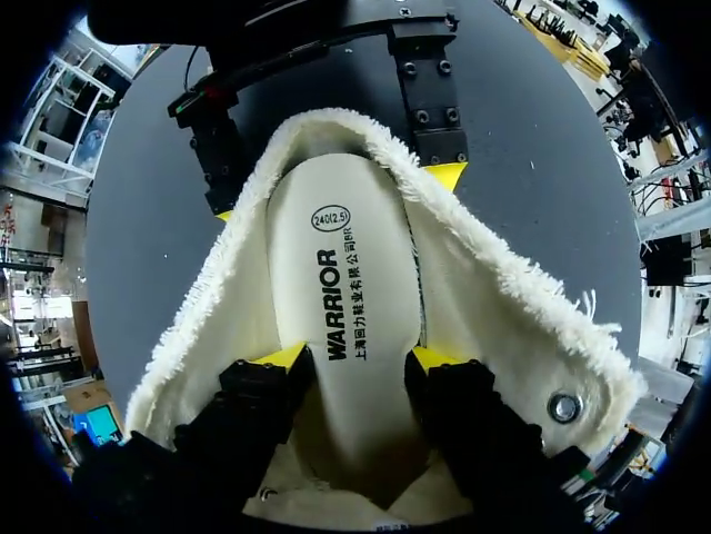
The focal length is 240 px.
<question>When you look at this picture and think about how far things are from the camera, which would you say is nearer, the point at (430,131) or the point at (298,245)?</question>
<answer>point at (430,131)</answer>
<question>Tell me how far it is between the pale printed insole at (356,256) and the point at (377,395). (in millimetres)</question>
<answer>63</answer>
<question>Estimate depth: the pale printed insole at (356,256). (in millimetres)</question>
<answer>100</answer>
